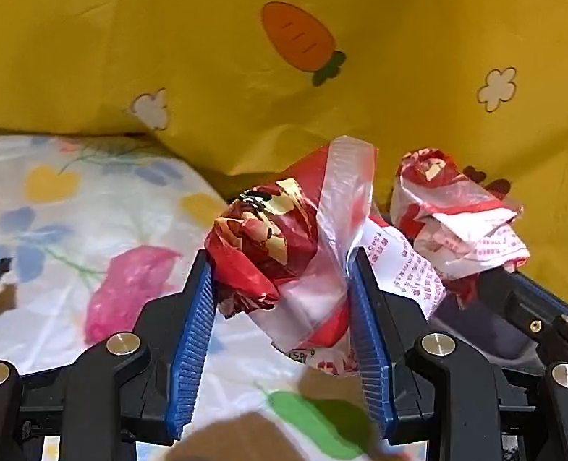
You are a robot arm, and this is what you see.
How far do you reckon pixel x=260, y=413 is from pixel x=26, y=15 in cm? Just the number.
42.3
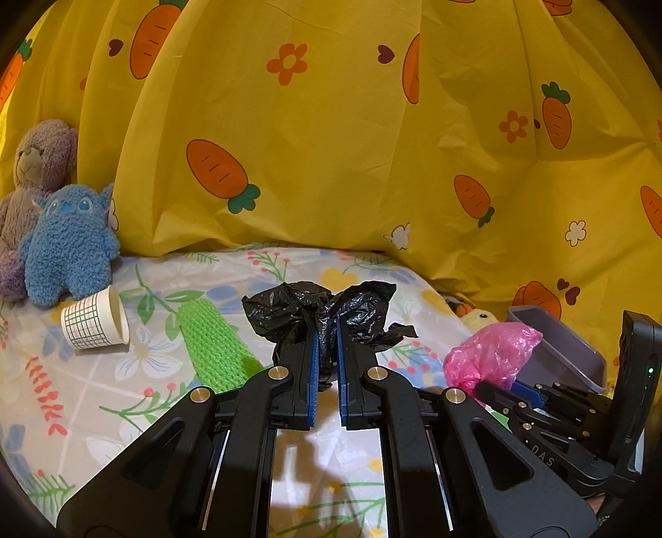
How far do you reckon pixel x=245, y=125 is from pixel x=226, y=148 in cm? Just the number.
5.2
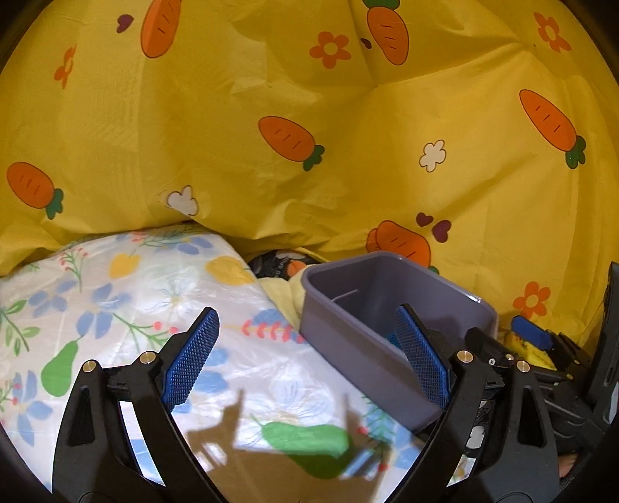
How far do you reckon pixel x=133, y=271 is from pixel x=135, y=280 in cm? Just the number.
2.1
